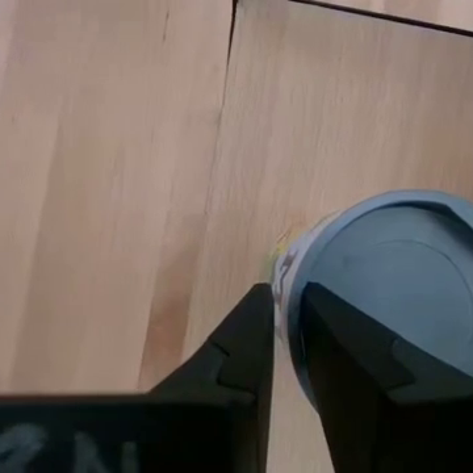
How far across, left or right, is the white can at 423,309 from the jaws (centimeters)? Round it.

right 3 cm

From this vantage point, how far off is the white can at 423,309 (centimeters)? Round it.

10 cm

